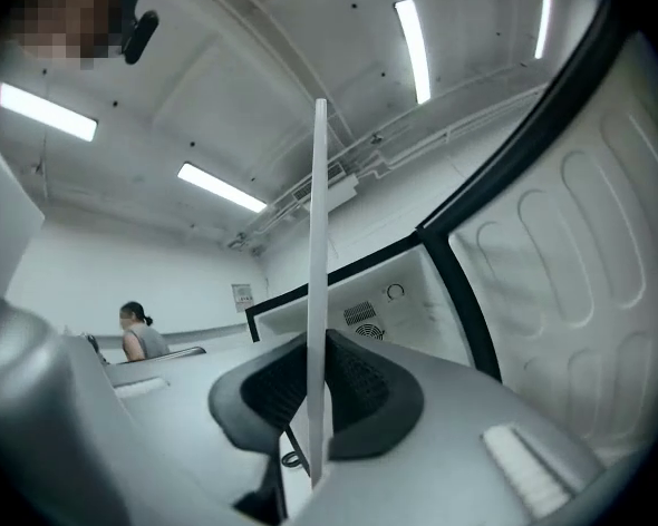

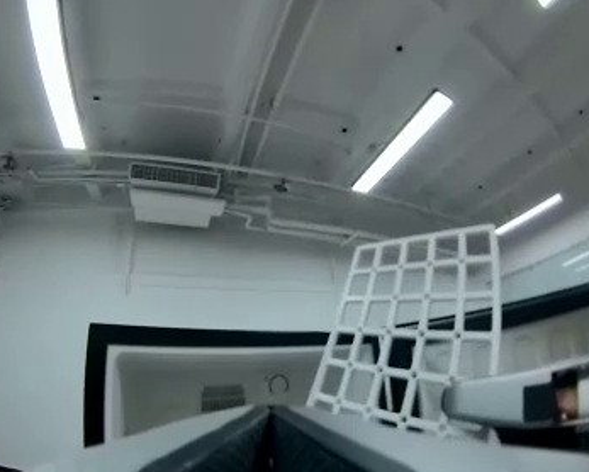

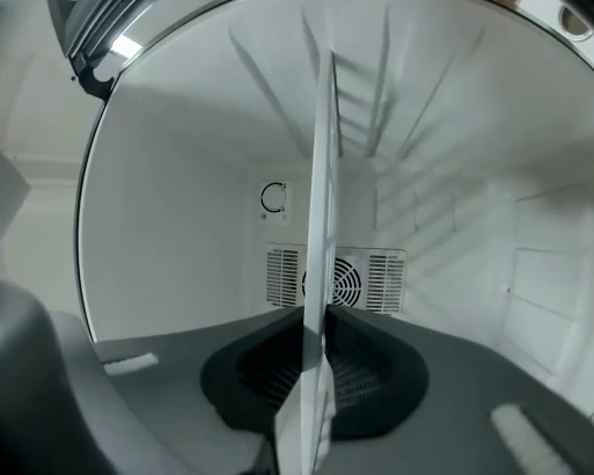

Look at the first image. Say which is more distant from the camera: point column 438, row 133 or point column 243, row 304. point column 243, row 304
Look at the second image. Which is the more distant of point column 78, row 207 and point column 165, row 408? point column 78, row 207
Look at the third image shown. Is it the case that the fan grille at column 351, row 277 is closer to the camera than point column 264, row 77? no
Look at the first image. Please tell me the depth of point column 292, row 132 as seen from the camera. roughly 189 cm
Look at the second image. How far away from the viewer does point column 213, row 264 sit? roughly 284 cm
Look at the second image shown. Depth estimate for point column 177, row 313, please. roughly 241 cm
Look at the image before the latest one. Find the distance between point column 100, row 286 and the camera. roughly 219 cm
